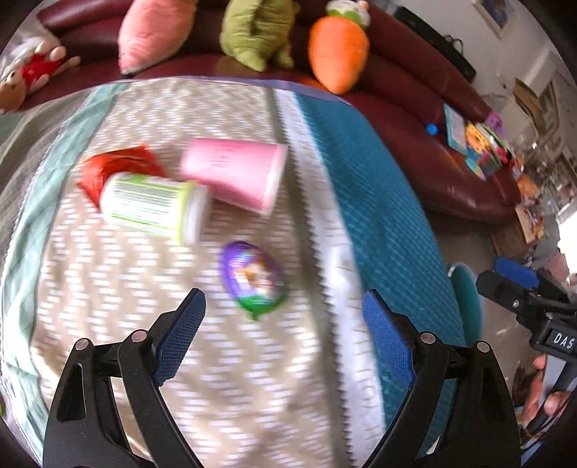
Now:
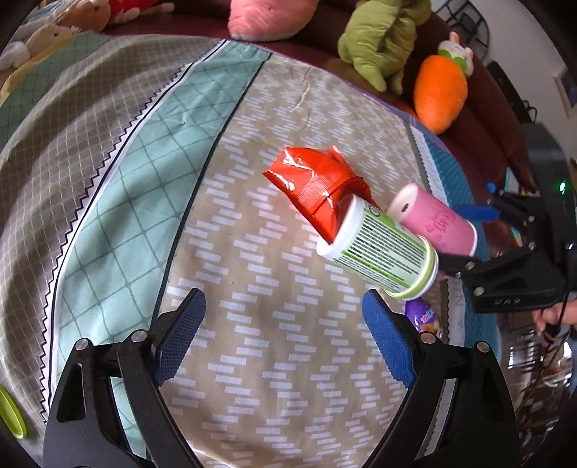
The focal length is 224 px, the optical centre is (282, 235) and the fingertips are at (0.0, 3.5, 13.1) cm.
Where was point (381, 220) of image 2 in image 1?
[130, 182]
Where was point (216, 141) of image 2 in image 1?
[67, 173]
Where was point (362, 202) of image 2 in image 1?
[118, 175]
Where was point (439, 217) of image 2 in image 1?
[219, 155]
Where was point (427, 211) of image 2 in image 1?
[205, 155]
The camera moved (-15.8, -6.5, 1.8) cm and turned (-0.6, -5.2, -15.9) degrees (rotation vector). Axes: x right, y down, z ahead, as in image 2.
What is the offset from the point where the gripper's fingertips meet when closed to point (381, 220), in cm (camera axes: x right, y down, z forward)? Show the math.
In image 1: (130, 182)
Lens distortion: too large to triangulate
Estimated depth ≈ 13.9 cm
Right of the camera ≈ 6.6 cm
Down from the camera ≈ -1.0 cm
From the fingertips = (right, down, depth) − fingertips = (6.6, -1.0, 13.9) − (0.0, 3.5, 13.1) = (6.6, -4.5, 0.8) cm
If I closed now, would that point be between the fingertips? no
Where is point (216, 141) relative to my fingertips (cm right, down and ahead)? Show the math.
In image 1: (67, 173)
Lens distortion: too large to triangulate
Estimated depth ≈ 17.5 cm
Right of the camera ≈ -5.7 cm
Down from the camera ≈ -8.1 cm
From the fingertips = (right, down, depth) − fingertips = (-5.7, -8.1, 17.5) − (0.0, 3.5, 13.1) = (-5.7, -11.6, 4.4) cm
If I closed now, would that point be between the fingertips? no
